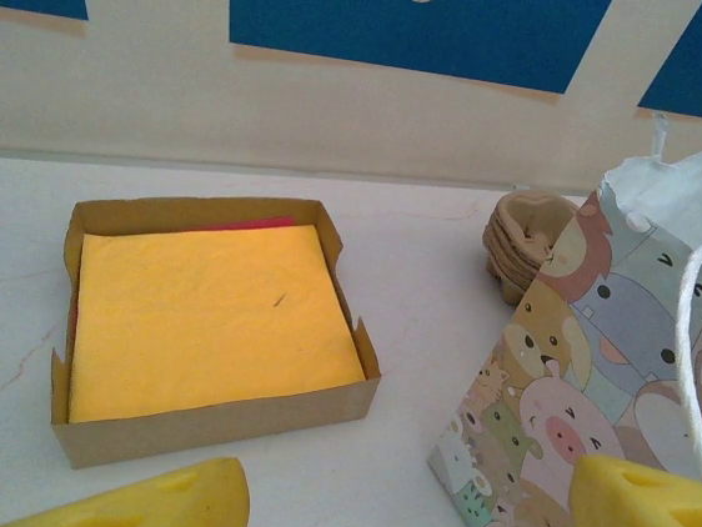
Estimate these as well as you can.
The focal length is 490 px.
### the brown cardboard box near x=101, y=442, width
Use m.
roughly 0.217 meters

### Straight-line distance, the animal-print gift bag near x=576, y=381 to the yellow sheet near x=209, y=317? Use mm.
Around 292 millimeters.

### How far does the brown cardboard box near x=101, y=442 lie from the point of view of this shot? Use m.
Around 0.302 meters.

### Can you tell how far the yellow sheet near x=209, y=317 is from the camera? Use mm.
About 397 millimeters from the camera.

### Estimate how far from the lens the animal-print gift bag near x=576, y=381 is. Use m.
Somewhere near 0.225 meters.

